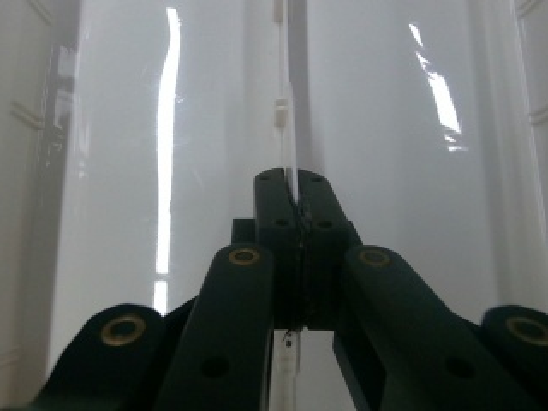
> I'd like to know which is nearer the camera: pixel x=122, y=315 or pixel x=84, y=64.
pixel x=122, y=315
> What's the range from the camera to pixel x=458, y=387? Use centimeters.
5.0 centimeters
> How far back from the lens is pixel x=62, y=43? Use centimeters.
19.7 centimeters
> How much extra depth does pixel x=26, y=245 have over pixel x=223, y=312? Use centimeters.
11.0 centimeters
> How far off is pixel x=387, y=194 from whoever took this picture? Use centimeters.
17.8 centimeters
